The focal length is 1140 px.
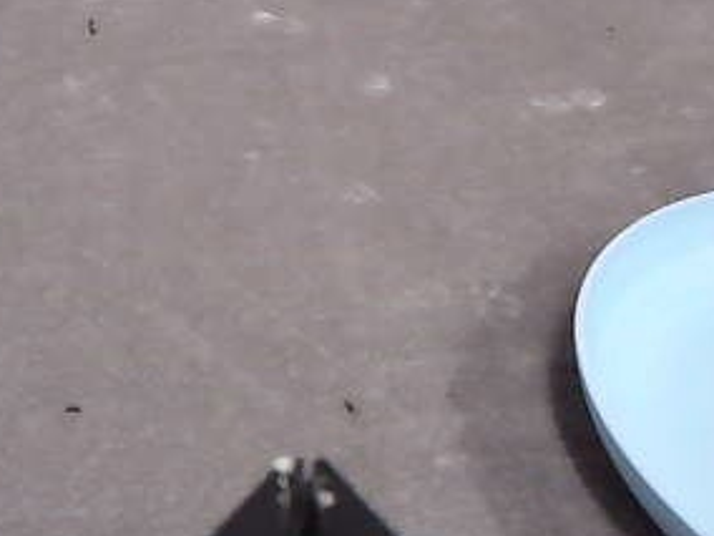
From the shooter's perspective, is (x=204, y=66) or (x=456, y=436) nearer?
(x=456, y=436)

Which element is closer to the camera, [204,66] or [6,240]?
[6,240]

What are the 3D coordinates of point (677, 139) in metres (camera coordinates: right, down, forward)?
(0.123, -0.049, 0.446)

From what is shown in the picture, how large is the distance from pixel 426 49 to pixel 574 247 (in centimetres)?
15.4

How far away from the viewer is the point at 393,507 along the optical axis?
0.909 ft

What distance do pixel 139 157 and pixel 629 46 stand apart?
0.236 meters

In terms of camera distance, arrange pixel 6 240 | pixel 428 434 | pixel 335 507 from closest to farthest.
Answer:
pixel 335 507 → pixel 428 434 → pixel 6 240

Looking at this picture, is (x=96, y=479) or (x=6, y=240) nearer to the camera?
(x=96, y=479)

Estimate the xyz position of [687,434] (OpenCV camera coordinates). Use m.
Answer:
(0.086, 0.043, 0.302)

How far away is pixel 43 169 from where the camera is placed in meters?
0.389

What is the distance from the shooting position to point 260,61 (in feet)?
1.553

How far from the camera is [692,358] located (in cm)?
32.8

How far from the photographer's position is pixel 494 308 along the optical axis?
1.142 ft

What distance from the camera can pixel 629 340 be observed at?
0.324 metres

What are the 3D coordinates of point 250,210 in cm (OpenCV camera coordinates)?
(-3.6, -1.9, 38.1)

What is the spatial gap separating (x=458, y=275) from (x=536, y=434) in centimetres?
7.2

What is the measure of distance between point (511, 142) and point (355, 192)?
0.243 ft

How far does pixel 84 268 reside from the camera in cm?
34.5

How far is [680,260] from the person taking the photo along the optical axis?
34.7cm

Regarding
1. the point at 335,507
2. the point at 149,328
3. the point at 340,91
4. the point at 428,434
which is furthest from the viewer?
the point at 340,91

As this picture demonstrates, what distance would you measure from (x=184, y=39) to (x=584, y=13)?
19.0 cm

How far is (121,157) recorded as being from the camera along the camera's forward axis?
40.1cm

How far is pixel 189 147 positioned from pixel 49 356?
12.3cm
